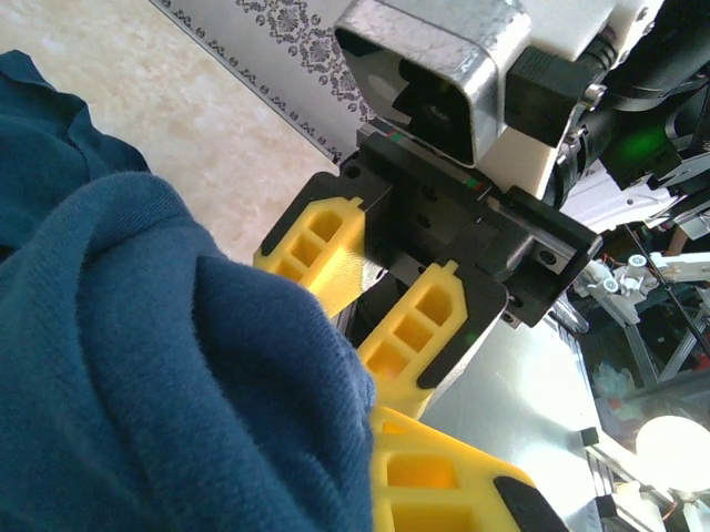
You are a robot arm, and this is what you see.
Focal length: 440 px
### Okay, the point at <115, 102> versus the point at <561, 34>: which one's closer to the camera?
The point at <561, 34>

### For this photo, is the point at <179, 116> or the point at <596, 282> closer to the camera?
The point at <179, 116>

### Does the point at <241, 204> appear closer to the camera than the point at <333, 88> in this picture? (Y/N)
Y

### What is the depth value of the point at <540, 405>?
0.684 meters

